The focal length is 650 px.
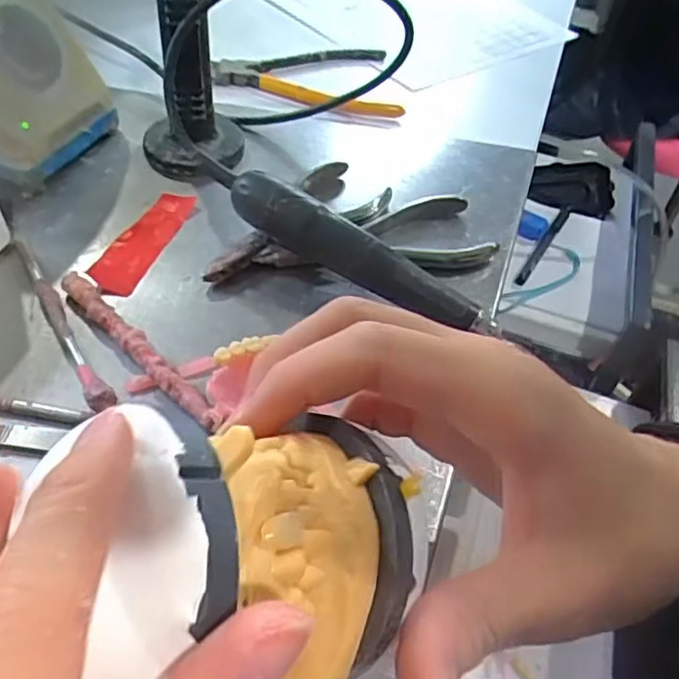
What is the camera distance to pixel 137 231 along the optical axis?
0.344 metres

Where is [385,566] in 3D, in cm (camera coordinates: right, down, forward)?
(1.1, 5.2, 14.8)

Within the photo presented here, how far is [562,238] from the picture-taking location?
603 millimetres

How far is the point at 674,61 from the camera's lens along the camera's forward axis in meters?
0.953

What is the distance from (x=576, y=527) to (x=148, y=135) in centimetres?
34.9

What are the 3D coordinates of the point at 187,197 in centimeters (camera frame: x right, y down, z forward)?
(-8.7, -8.1, 37.0)

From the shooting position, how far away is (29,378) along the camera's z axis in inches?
10.81

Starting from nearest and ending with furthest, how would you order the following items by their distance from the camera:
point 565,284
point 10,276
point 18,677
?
point 18,677, point 10,276, point 565,284

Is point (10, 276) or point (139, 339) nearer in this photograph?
point (139, 339)

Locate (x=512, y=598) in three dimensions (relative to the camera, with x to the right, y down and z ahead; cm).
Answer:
(4.2, 6.3, 15.8)

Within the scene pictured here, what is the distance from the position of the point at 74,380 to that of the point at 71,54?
0.215m

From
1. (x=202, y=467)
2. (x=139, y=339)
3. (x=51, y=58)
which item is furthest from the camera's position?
(x=51, y=58)

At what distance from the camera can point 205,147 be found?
0.393m

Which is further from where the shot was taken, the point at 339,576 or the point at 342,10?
the point at 342,10

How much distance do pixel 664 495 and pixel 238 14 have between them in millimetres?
511

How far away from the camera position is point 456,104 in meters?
0.555

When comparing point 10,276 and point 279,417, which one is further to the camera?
point 10,276

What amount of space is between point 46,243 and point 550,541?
0.283m

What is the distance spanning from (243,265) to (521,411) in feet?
0.664

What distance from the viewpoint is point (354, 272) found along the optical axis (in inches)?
12.44

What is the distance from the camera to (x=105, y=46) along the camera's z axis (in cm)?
47.9

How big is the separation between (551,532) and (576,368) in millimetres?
394

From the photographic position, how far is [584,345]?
0.531 meters
